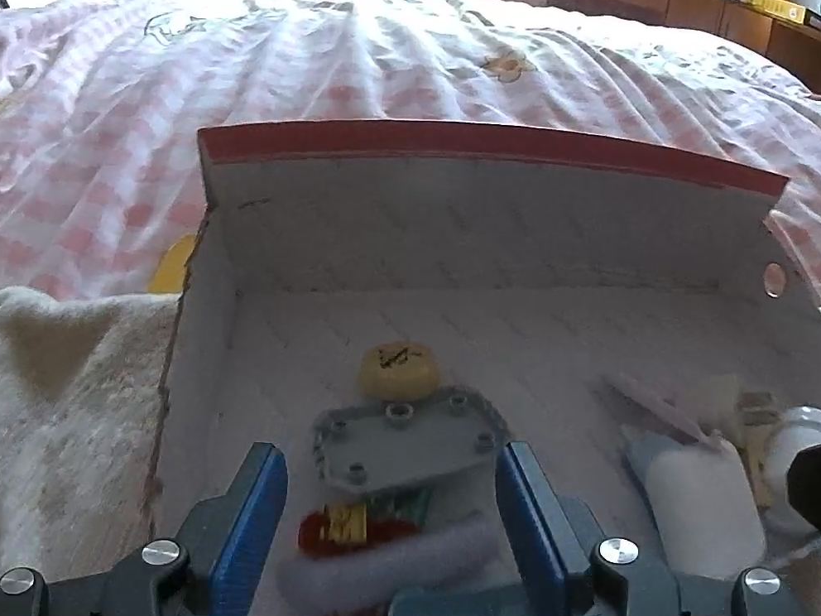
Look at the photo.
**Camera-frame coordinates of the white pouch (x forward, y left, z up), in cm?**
(14.8, -11.2, -6.5)

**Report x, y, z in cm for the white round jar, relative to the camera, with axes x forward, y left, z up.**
(15.9, -17.2, -4.8)

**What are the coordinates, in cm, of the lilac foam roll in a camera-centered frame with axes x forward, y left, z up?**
(14.2, 0.0, -7.4)

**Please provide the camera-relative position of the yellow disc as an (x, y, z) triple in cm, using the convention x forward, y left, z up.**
(19.3, -0.1, -1.7)

